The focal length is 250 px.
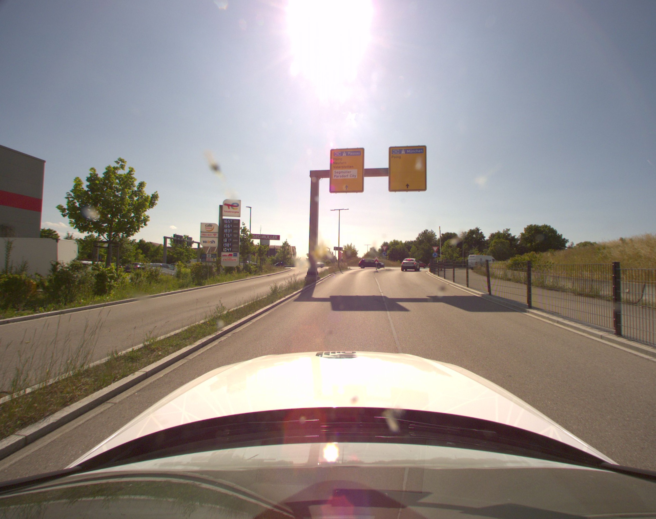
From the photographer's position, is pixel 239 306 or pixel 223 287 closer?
pixel 239 306

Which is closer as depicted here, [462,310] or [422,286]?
[462,310]

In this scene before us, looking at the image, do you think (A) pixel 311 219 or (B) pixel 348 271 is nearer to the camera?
(A) pixel 311 219

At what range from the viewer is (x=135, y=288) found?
33.5 ft

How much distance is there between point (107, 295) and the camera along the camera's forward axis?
7.72m

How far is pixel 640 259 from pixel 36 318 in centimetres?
2317

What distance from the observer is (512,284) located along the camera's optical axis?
47.2ft

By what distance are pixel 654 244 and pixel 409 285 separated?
48.0 feet

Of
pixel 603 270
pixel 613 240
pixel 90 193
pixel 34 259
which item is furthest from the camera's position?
pixel 613 240

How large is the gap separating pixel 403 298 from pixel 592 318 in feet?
16.4

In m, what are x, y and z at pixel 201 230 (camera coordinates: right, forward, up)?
(-10.31, 19.23, 2.09)

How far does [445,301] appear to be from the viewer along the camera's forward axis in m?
8.55

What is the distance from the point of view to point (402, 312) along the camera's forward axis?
6.84 metres

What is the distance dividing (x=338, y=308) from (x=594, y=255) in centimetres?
2023

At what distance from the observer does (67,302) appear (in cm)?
739

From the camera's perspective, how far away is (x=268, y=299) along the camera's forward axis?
8663mm

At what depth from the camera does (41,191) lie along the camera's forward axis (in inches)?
758

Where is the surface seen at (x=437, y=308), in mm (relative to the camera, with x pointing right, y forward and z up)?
(3125, 7297, -1482)

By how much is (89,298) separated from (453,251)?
74452 mm

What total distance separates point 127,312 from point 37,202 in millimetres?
22014

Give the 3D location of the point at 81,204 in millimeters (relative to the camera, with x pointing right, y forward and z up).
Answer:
(-9705, 9476, 2028)

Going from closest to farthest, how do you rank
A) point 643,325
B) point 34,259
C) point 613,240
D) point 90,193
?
point 643,325, point 90,193, point 34,259, point 613,240

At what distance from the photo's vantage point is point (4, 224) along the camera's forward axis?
17232 mm
